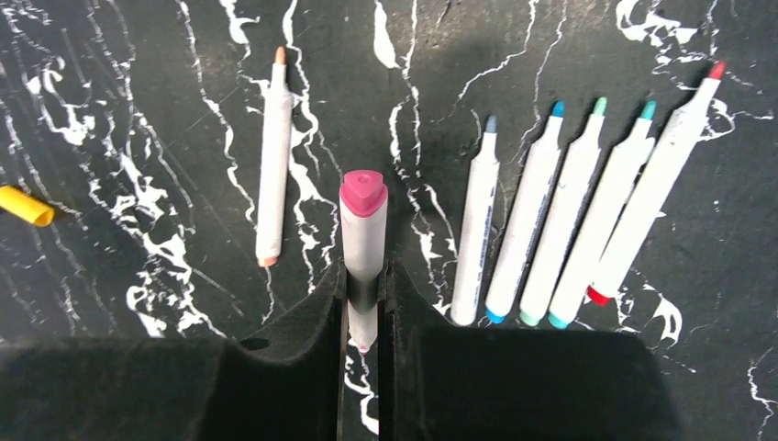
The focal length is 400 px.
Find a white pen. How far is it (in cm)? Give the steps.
Pixel: (276, 124)
Endpoints: (267, 266), (282, 48)
Apparent span = sqrt((282 - 267)**2 + (266 - 48)**2) = 219 px
Actual span ~ 11.1 cm
Depth = focal length * actual span / apparent span = 400 * 11.1 / 219 = 20.3 cm
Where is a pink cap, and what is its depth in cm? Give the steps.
Pixel: (363, 188)
Endpoints: (339, 193), (387, 193)
Apparent span = 387 - 339 = 48 px
Actual span ~ 1.3 cm
Depth = focal length * actual span / apparent span = 400 * 1.3 / 48 = 10.8 cm
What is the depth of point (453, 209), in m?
0.198
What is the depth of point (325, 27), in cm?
17.6
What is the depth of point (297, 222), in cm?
21.6
